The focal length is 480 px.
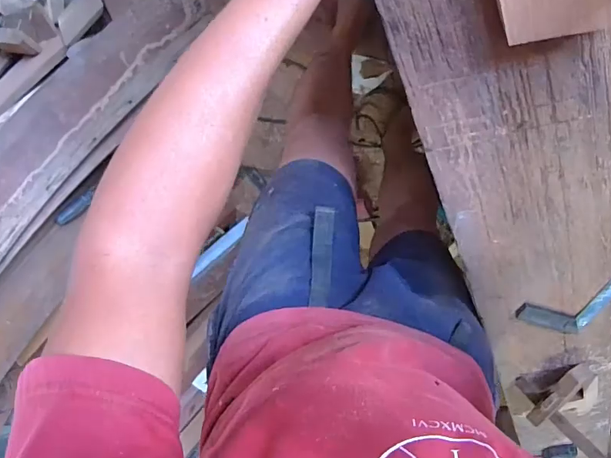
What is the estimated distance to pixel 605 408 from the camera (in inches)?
28.90

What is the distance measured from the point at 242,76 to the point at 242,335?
31.0cm

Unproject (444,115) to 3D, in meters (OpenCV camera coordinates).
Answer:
(0.131, -0.108, 0.428)

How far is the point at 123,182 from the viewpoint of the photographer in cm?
27.0

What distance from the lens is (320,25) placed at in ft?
3.594

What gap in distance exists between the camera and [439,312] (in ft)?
1.955

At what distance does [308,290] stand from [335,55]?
1.690 feet

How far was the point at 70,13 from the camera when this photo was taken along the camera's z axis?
42.95 inches

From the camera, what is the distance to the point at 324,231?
571 millimetres

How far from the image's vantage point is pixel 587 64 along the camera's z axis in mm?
358

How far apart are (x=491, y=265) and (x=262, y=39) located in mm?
386

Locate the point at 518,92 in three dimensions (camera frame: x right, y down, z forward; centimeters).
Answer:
(19.4, -12.7, 39.5)

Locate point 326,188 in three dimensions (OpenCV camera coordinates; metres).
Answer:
(0.027, -0.053, 0.619)

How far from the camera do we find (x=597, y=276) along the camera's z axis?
525 mm

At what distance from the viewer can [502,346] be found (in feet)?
2.073
